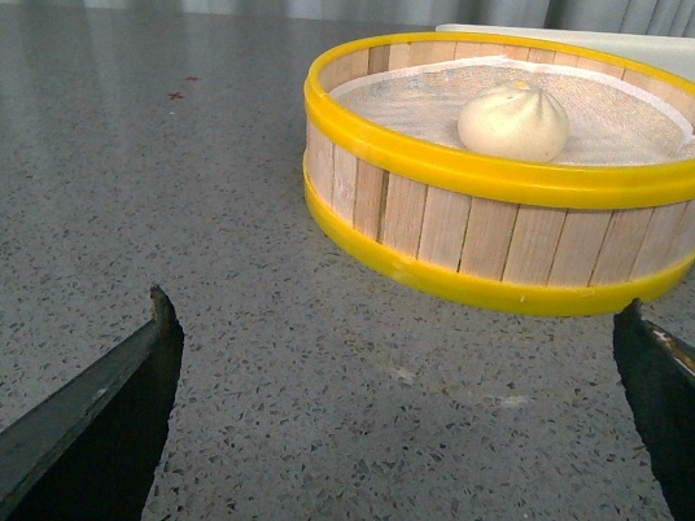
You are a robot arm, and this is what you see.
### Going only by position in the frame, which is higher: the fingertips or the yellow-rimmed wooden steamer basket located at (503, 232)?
the yellow-rimmed wooden steamer basket located at (503, 232)

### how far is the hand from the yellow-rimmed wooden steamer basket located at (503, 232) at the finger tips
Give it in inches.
4.4 inches

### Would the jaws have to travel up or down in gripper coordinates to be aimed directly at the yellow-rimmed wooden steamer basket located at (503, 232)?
down

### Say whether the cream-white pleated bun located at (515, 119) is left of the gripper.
no

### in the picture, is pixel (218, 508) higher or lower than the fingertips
lower

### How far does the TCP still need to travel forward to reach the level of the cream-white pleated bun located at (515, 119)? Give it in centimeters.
17.5 centimeters

